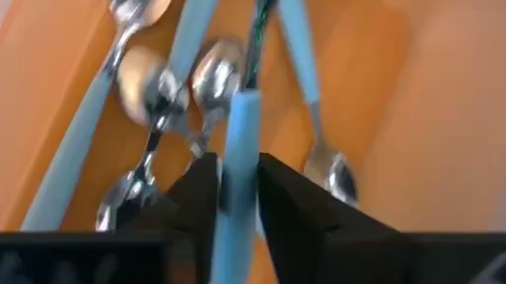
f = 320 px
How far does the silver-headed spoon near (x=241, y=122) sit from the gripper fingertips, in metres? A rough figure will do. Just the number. 0.02
